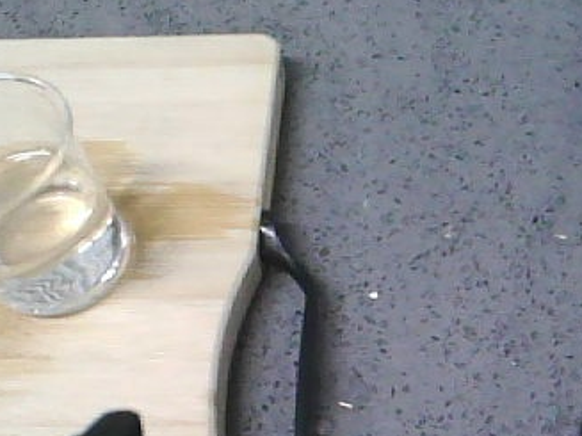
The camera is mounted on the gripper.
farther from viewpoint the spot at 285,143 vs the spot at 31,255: the spot at 285,143
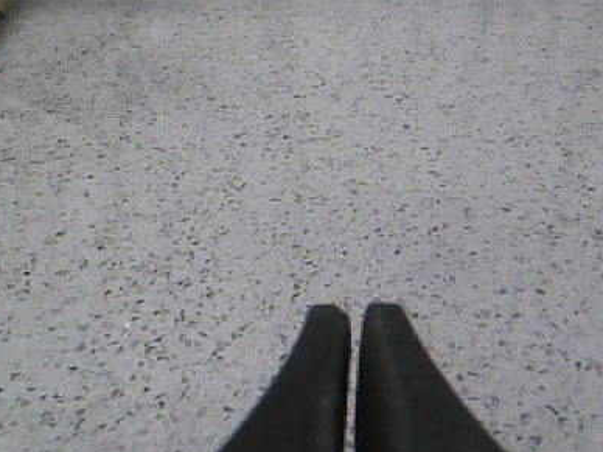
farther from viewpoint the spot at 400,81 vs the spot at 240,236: the spot at 400,81
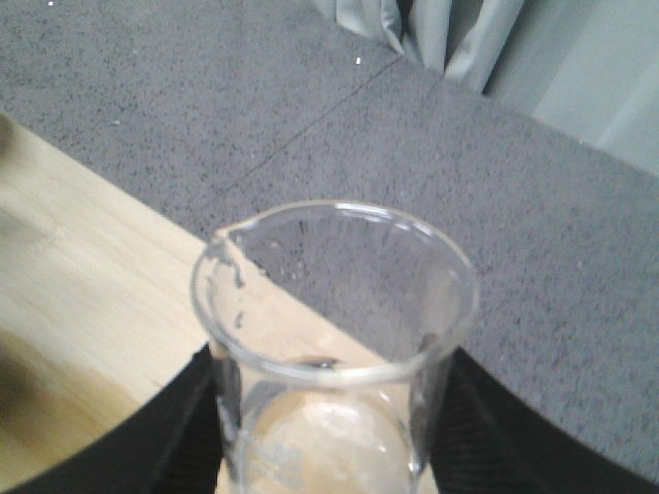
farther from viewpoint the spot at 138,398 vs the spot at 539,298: the spot at 539,298
